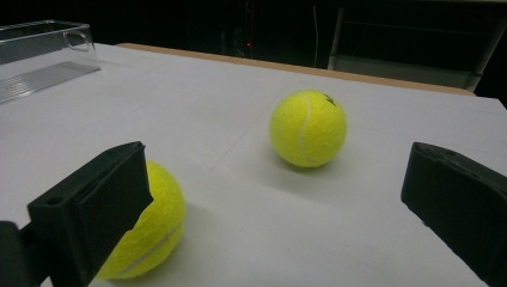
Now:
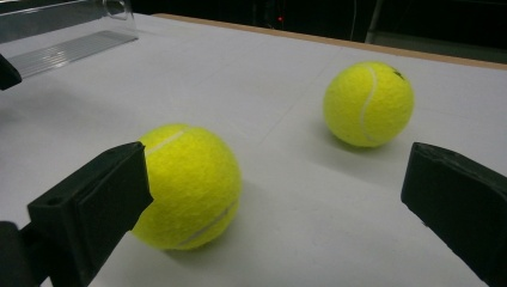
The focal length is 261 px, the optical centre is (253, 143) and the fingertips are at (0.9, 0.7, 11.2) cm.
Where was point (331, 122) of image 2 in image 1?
[277, 146]
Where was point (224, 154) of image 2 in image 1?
[164, 184]
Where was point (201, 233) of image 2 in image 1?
[142, 260]
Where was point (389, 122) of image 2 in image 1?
[324, 144]
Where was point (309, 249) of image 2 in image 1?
[252, 268]
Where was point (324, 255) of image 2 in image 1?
[266, 272]
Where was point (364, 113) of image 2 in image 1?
[301, 137]
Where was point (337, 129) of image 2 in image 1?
[282, 152]
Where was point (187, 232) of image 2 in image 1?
[126, 260]
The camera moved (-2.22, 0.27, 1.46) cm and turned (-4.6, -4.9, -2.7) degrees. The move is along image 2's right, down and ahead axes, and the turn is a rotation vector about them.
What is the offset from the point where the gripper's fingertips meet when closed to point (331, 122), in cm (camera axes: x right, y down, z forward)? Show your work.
Match in image 1: (277, 146)
Lens distortion: small
Corrected for the turn = (277, 146) rotated by (4.6, 4.9, 2.7) degrees = (300, 127)
Shift in x = 300 - 331 = -31 px
Pixels from centre = 300 - 253 = 47 px
Depth = (focal length · move right - pixels from centre · move ahead) / shift = (261 · (-2.22) - 47 · 1.46) / (-31) = (-579.42 - 68.62) / (-31) = -648.04 / (-31) = 20.9 cm
Right of the camera = (x - centre x) · depth / focal length = (331 - 253) · 20.9 / 261 = 6.2 cm
Down from the camera = (y - centre y) · depth / focal length = (122 - 143) · 20.9 / 261 = -1.7 cm
From the fingertips = (right, down, depth) - fingertips = (6.2, -1.7, 20.9) - (0.9, 0.7, 11.2) = (5.3, -2.4, 9.7) cm
Between the fingers? no
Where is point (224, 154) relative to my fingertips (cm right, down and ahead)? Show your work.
Match in image 1: (164, 184)
Lens distortion: small
Corrected for the turn = (164, 184) rotated by (4.6, 4.9, 2.7) degrees = (188, 158)
Shift in x = 188 - 224 = -36 px
Pixels from centre = 188 - 253 = -65 px
Depth = (focal length · move right - pixels from centre · move ahead) / shift = (261 · (-2.22) - (-65) · 1.46) / (-36) = (-579.42 - (-94.9)) / (-36) = -484.52 / (-36) = 13.5 cm
Right of the camera = (x - centre x) · depth / focal length = (224 - 253) · 13.5 / 261 = -1.5 cm
Down from the camera = (y - centre y) · depth / focal length = (154 - 143) · 13.5 / 261 = 0.6 cm
From the fingertips = (right, down, depth) - fingertips = (-1.5, 0.6, 13.5) - (0.9, 0.7, 11.2) = (-2.4, -0.1, 2.3) cm
Between the fingers? no
